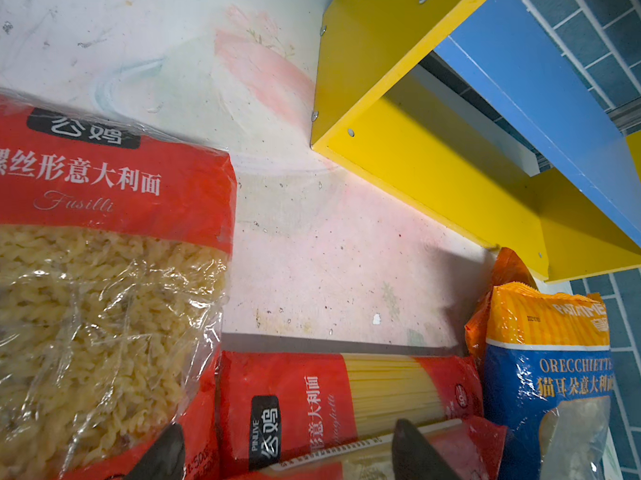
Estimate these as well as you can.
The spot at <47, 367> and the red fusilli bag @ <41, 235> sit about 5.4 cm from each other.
Seen from the camera, the red fusilli bag @ <41, 235> lies at a depth of 12.8 cm.
The spot at <117, 212> appears at a camera distance of 14.9 cm.
